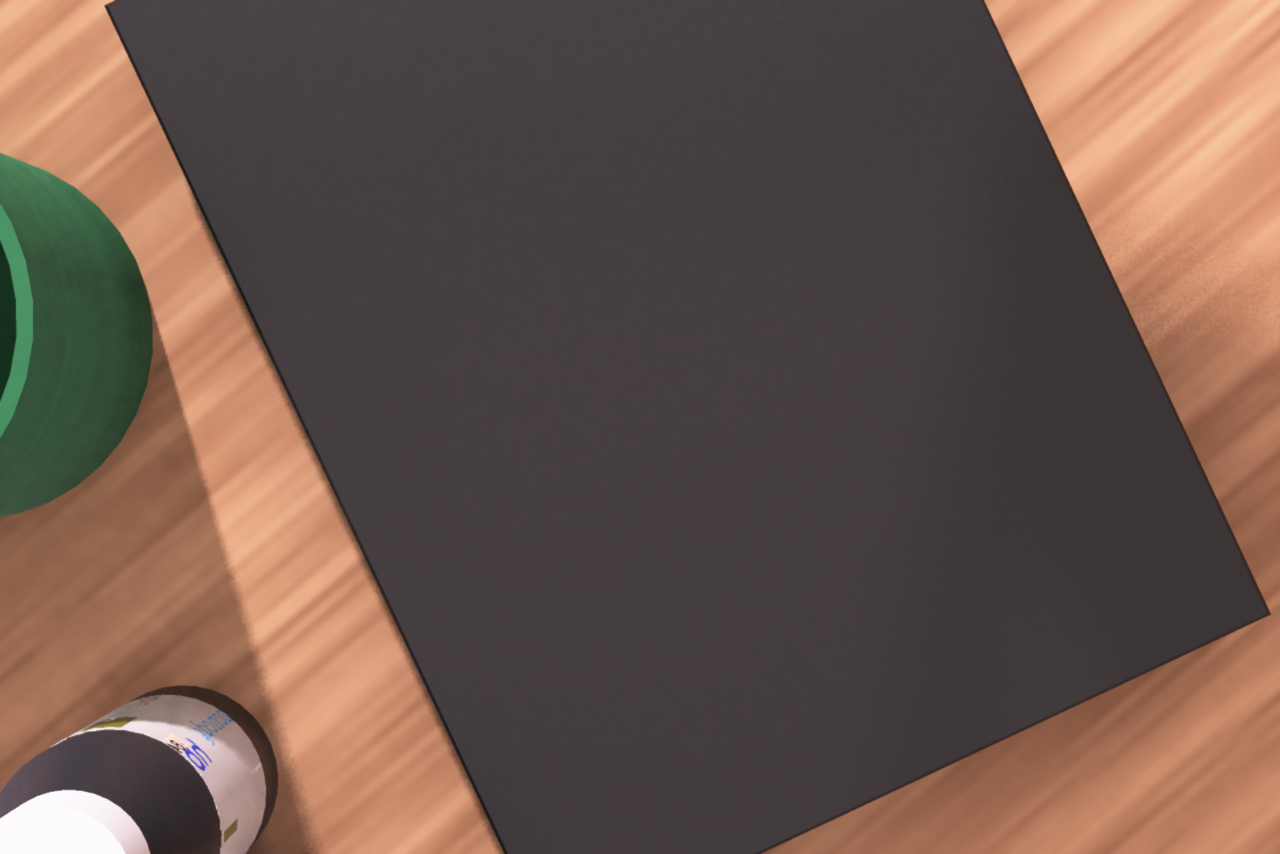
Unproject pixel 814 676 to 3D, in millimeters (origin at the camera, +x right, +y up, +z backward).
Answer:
(36, -52, -411)

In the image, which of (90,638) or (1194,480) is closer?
(1194,480)

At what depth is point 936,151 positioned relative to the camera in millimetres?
410

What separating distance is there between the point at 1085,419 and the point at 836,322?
0.183ft

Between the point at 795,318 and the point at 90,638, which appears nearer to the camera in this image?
the point at 795,318

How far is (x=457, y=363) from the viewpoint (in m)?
0.411

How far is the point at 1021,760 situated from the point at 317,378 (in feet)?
0.584

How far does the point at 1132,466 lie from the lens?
411mm

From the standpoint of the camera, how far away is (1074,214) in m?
0.410

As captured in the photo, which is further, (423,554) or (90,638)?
(90,638)

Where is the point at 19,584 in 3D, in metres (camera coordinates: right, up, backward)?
(-0.139, -0.035, -0.442)

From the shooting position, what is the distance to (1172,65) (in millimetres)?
441

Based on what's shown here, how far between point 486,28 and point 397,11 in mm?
19

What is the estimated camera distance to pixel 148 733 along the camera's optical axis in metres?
0.383

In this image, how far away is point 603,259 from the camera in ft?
1.346

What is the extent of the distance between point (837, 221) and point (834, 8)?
0.145ft

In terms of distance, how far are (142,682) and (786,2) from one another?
206 millimetres

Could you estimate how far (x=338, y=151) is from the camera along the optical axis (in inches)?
16.15

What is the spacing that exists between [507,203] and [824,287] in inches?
2.69

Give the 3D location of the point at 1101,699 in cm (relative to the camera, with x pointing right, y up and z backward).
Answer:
(10.4, -6.1, -44.2)

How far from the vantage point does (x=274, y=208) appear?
0.410 m
